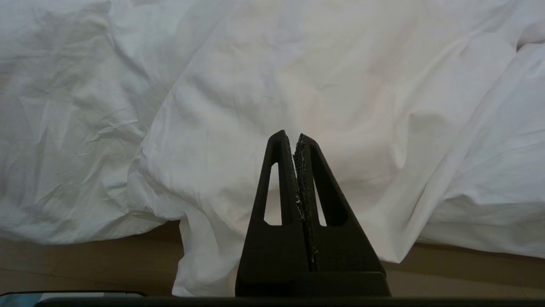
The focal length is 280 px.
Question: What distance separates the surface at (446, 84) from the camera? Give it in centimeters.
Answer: I'd estimate 25.0 centimeters.

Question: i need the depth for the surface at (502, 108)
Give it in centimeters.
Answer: Close to 23.9 centimeters.

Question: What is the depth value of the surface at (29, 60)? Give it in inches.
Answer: It's about 12.5 inches away.

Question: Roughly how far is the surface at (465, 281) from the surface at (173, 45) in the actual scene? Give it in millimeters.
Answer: Somewhere around 836 millimeters.

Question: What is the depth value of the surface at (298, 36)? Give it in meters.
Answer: About 0.223 meters.

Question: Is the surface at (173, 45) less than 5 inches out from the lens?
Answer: Nope.

